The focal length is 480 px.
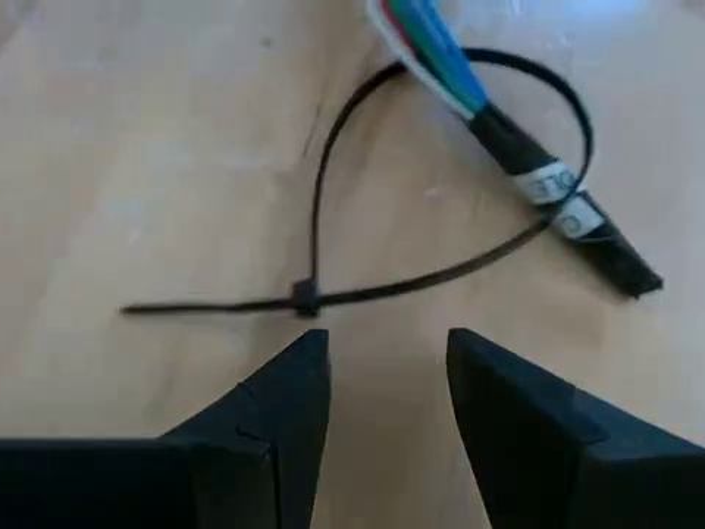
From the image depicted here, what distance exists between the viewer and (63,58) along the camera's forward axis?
0.412 ft

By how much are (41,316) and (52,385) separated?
0.02m

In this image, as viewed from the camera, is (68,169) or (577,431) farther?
(68,169)

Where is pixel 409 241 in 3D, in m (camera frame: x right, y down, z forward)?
(0.015, -0.006, 0.125)

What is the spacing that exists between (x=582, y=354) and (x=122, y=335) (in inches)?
4.42

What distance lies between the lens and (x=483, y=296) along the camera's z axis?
0.12m

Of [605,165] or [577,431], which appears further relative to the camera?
[605,165]

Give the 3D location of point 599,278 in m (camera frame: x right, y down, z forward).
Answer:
(0.067, 0.004, 0.132)

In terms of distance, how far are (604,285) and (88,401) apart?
13.1cm

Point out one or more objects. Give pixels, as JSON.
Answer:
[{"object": "black zip tie", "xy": [344, 191]}, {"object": "cables", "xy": [504, 140]}]

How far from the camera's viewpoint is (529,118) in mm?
147

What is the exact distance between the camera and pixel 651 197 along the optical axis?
145mm

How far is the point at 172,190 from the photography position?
118mm

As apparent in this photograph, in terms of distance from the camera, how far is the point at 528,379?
0.08 meters

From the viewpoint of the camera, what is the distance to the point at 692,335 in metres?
0.13

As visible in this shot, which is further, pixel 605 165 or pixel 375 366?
pixel 605 165

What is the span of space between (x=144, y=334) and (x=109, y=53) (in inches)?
3.16

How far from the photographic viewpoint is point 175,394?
102mm
